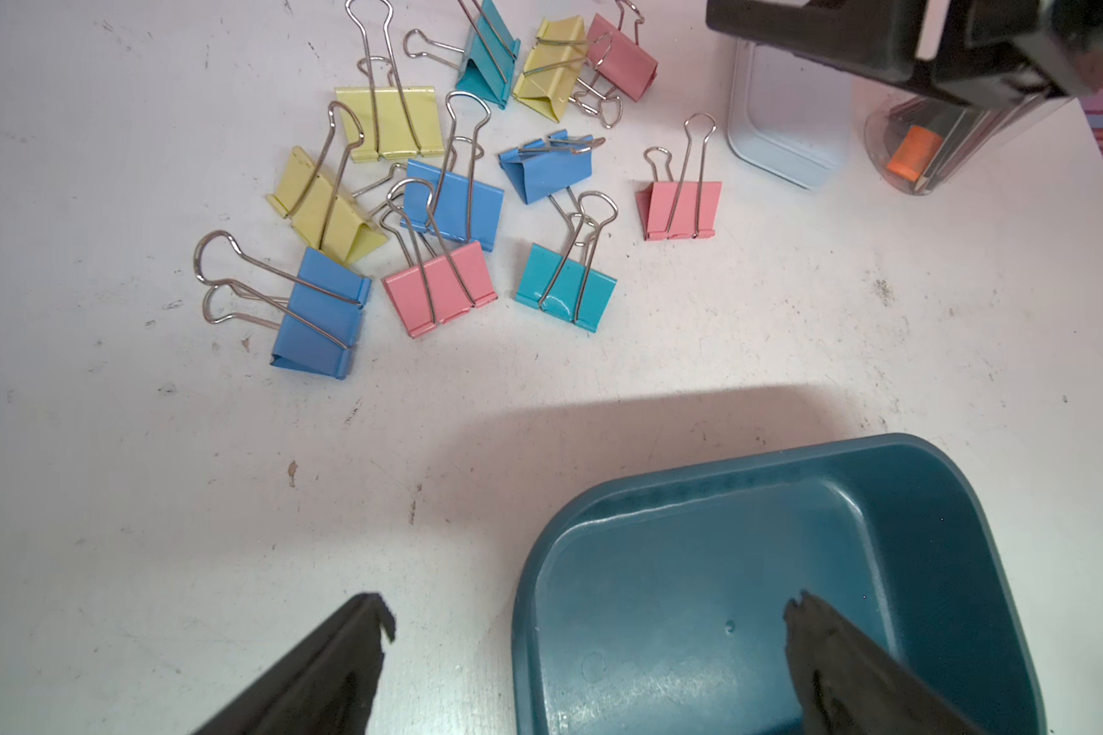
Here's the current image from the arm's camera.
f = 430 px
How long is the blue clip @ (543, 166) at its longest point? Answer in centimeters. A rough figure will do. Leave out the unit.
6

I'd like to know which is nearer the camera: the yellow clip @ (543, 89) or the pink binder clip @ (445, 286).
pink binder clip

